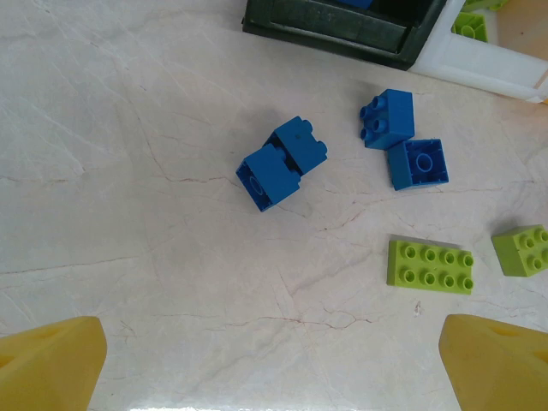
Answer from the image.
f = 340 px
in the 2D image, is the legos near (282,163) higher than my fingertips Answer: Yes.
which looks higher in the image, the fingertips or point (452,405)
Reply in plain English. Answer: The fingertips are higher in the image.
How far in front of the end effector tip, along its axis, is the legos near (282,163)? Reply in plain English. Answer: Along where the gripper points, the separation between its tips and the legos near (282,163) is 116 mm.
